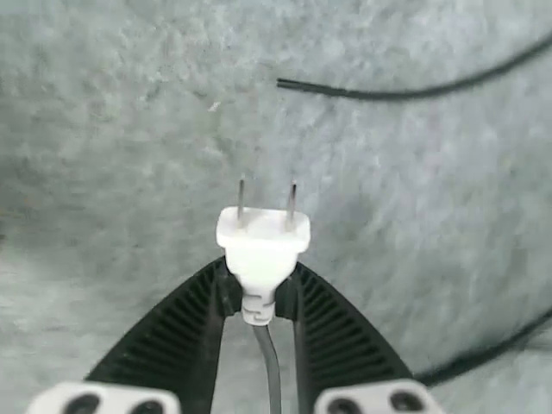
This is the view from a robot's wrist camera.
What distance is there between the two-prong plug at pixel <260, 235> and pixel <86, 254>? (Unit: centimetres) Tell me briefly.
Roughly 12.9 cm in a straight line.

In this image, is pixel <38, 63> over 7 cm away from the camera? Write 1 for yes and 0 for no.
1

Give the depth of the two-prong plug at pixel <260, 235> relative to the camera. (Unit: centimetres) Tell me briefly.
Somewhere near 10.4 cm.

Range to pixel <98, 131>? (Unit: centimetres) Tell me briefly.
Depth: 16.7 cm.

